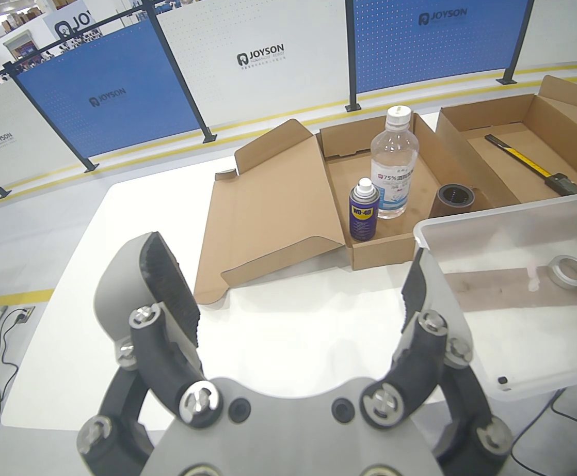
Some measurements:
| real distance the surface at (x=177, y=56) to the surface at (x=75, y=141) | 1.59 m. |
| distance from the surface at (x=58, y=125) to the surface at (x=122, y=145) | 0.65 m. |
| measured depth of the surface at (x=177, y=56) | 2.02 m. |
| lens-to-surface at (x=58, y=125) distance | 2.43 m. |
